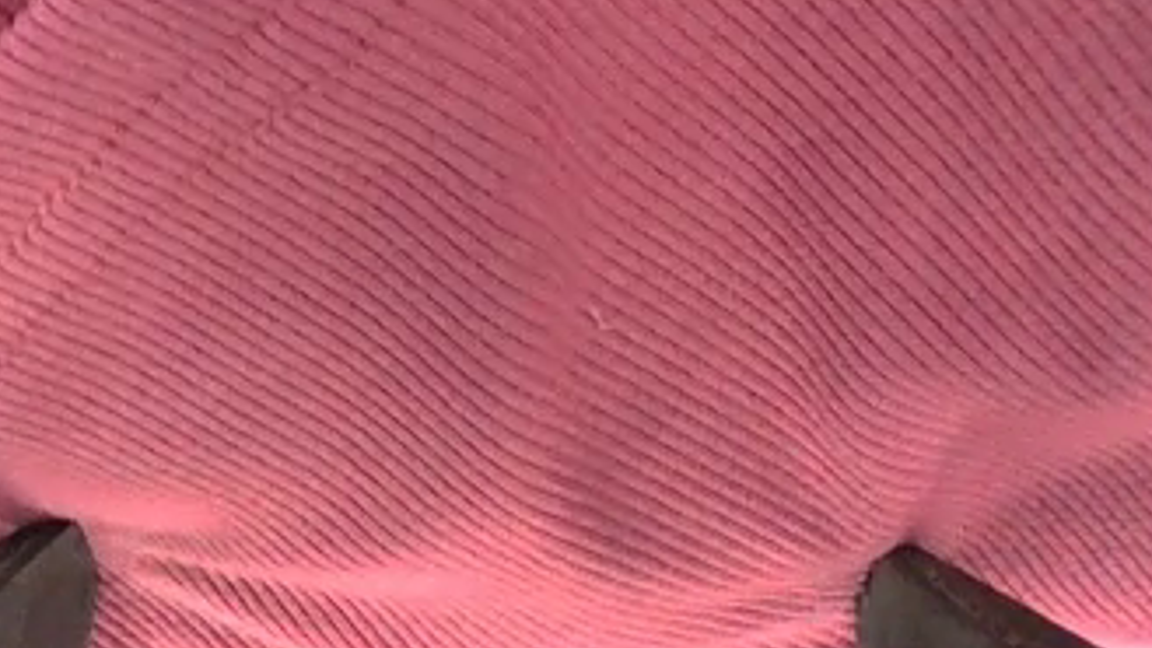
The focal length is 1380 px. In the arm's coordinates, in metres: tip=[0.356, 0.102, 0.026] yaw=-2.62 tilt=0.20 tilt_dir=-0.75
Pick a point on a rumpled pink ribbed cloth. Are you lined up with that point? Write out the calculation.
Rumpled pink ribbed cloth: pixel (698, 260)
Going straight down, the gripper lands at: (470, 562)
Gap right in the picture ~ 0.020 m
Gap up in the picture ~ 0.043 m
Picture right, in the arm's axes = (cos(yaw), sin(yaw)) = (cos(-2.62), sin(-2.62)) = (-0.867, -0.498)
Picture up, in the arm's axes = (-sin(yaw), cos(yaw)) = (0.498, -0.867)
Move = gap right * picture right + gap up * picture up = 0.020 * (-0.867, -0.498) + 0.043 * (0.498, -0.867) = (0.004, -0.047) m
Target = tip + move = (0.356, 0.102) + (0.004, -0.047) = (0.360, 0.055) m
Length of the move = sqrt(0.004**2 + (-0.047)**2) = 0.047 m
Lined up (within 0.02 m)? 0.047 >= 0.02, so no
